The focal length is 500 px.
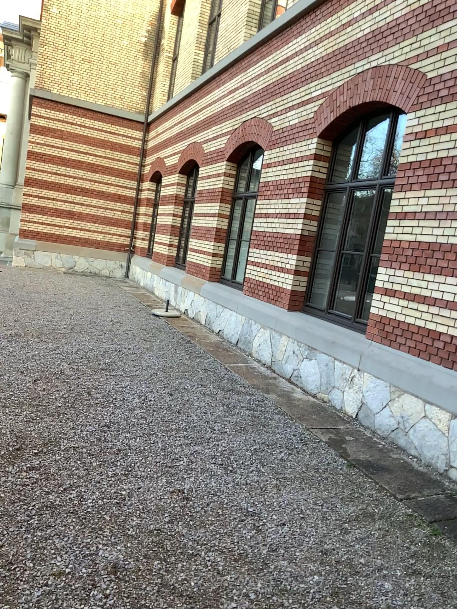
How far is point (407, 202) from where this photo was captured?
4.93m

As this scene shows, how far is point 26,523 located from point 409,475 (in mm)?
2813

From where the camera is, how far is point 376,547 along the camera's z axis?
2.94 m

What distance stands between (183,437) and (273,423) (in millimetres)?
1013

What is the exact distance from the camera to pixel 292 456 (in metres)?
4.05

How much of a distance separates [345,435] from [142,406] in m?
1.90

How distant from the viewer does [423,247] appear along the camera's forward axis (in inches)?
183

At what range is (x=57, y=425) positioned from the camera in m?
4.02

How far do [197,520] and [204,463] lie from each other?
2.52ft

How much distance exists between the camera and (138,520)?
9.40ft

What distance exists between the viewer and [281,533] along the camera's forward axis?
294cm

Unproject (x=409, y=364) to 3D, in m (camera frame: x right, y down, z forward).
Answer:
(1.68, 0.61, 4.66)

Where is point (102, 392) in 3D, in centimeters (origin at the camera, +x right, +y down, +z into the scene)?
(-123, 93, 493)

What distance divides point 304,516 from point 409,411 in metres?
1.85

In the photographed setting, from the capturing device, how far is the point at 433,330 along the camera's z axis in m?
4.45

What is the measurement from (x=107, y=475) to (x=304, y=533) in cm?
132

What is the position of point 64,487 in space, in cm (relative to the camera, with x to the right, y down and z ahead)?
(-101, 117, 311)

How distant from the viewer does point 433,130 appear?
4699 millimetres
